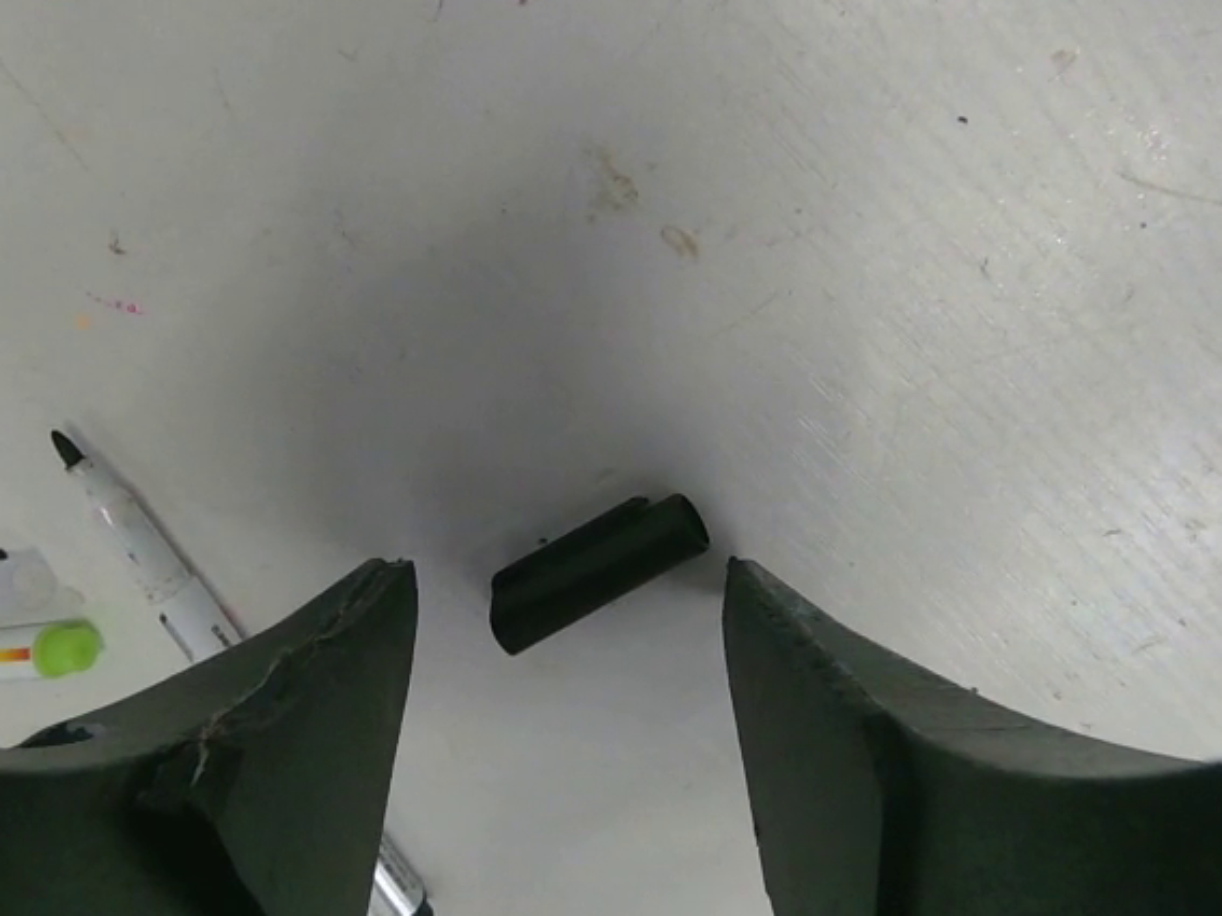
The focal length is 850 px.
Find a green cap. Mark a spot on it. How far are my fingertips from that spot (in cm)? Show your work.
Where the fingertips would meet: at (566, 579), depth: about 14.9 cm
Green cap: at (70, 645), depth: about 17.0 cm
Ahead = object depth - fingertip depth = 17.0 - 14.9 = 2.1 cm
Right of the fingertips: about -10.1 cm
Down from the fingertips: about 1.6 cm
Total distance = sqrt(ahead^2 + right^2 + down^2) = sqrt(2.1^2 + (-10.1)^2 + 1.6^2) = 10.4 cm
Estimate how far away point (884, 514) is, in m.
0.143
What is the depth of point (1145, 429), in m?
0.131
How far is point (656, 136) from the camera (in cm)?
12.1
